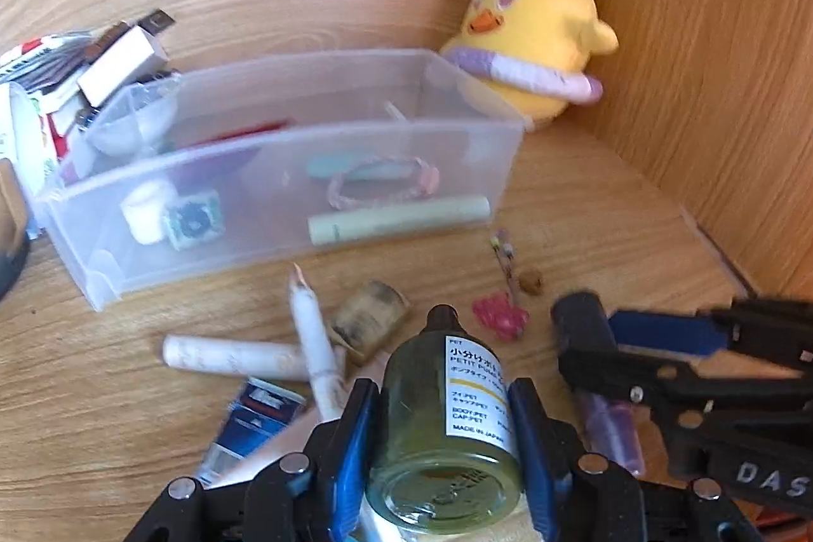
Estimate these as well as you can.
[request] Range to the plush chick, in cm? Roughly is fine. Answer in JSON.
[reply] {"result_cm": 27}
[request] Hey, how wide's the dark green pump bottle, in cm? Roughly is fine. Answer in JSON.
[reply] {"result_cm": 3}
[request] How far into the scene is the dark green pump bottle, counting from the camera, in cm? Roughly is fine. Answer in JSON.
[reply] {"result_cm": 8}
